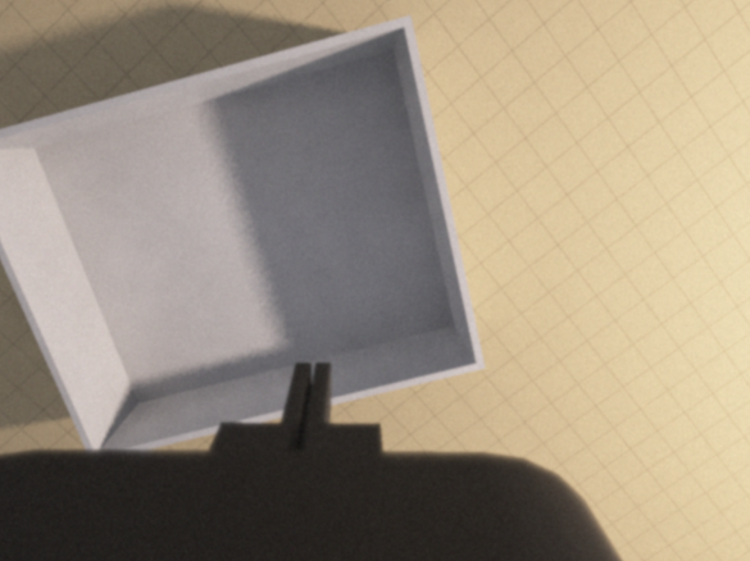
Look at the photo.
Q1. Going 20 cm along the direction the fingers point: short of the bin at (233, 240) still?
A1. no

Q2. Report the horizontal and vertical correction that brings the gripper in line with the bin. Tell me briefly.
A2. The offset is 5.9 cm left and 0.2 cm up.

Q3. Quick one: gripper-relative move to pixel (736, 14), all three components? Tell me briefly.
A3. Head 21.3 cm right, 12.2 cm up and 17.8 cm forward.

Q4. Pixel (691, 474): still ahead of the fingertips after they advance 10 cm in the direction they face?
A4. yes

Q5. In the wrist view, how should the gripper be shifted to sit in line with pixel (691, 474)? Tell me briefly.
A5. Just 23.6 cm right and 15.8 cm down.

